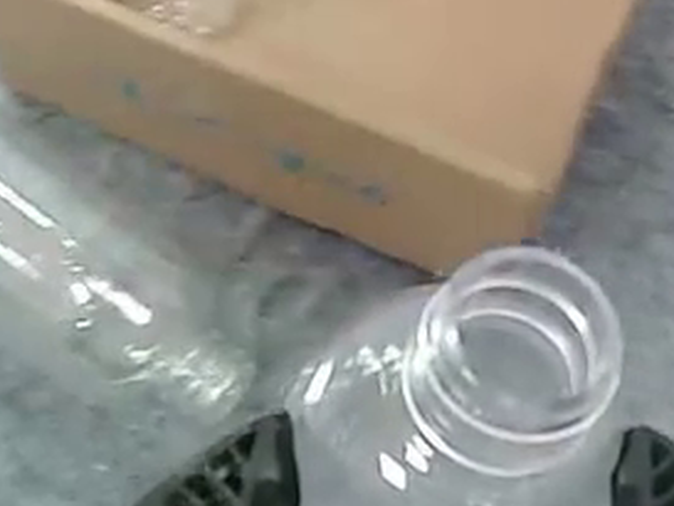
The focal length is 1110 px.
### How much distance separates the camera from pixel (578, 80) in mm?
342

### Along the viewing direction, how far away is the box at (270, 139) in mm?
283

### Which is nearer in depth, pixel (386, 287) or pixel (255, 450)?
pixel (255, 450)

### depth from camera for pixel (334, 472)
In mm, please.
136

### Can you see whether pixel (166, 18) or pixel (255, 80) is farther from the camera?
pixel (166, 18)

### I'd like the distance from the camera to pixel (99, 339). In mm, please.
289

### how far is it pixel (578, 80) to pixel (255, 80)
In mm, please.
123

